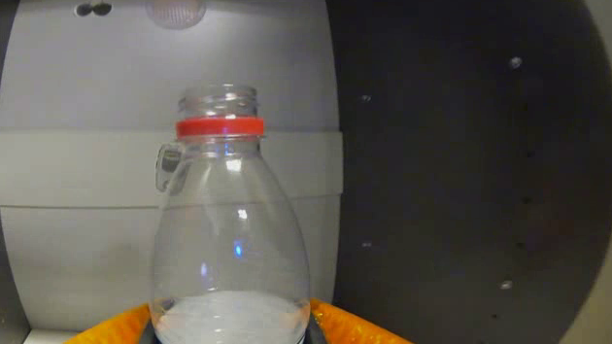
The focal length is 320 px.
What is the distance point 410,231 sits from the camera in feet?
0.858

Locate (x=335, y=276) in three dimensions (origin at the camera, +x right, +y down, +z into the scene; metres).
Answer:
(0.041, 0.141, 0.354)

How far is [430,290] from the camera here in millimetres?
235

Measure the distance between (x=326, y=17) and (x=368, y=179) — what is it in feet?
0.731

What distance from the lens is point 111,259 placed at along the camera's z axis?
22.8 centimetres

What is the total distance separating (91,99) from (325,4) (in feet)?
0.979

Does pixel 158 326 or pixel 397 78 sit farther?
pixel 397 78

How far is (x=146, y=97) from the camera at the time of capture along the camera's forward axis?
9.48 inches

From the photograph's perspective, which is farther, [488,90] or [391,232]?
[391,232]

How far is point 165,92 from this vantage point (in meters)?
0.249

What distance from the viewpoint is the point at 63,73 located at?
0.656ft

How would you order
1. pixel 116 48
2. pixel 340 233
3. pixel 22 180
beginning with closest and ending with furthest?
pixel 22 180 → pixel 116 48 → pixel 340 233

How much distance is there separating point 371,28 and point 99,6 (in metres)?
0.274

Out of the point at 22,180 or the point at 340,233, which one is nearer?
the point at 22,180

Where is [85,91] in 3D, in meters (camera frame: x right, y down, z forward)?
(-0.189, -0.080, 0.212)

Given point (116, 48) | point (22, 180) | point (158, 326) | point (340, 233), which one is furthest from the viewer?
point (340, 233)

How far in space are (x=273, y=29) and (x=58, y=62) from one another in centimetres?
22.5

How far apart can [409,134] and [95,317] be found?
354 mm

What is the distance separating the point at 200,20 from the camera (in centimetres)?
26.3

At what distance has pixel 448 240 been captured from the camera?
22.3 centimetres

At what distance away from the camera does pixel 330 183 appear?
331 mm

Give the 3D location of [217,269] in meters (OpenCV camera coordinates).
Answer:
(-0.026, 0.035, 0.089)

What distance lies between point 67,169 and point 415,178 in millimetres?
296
